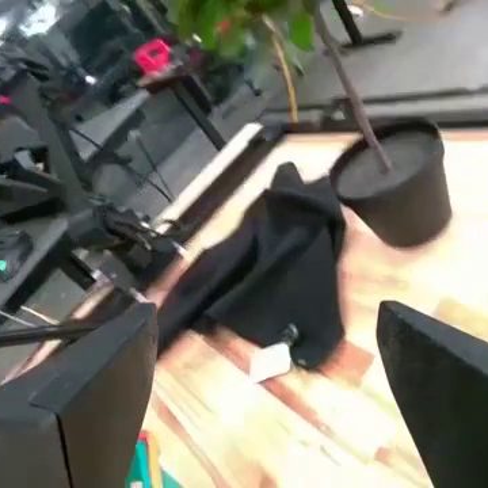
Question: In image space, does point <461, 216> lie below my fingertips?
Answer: No.

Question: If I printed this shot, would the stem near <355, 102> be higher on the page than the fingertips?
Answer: Yes.

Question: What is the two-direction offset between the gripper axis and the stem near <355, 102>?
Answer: Right 4.2 inches, up 1.4 inches.

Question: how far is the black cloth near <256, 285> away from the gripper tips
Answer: Around 17.2 inches.

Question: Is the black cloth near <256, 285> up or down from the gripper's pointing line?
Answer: Down.

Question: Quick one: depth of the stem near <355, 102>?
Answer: Around 16.2 inches.

